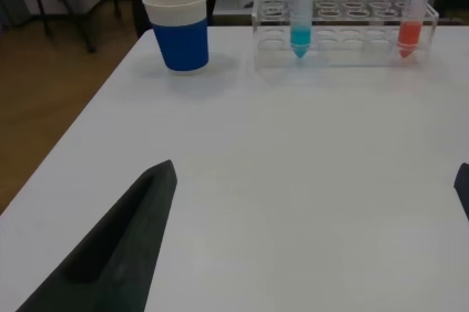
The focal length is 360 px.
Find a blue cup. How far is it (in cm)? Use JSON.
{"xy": [176, 10], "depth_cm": 42.2}
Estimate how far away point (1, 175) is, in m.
1.420
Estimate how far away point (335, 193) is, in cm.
32.4
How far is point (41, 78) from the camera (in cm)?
202.3
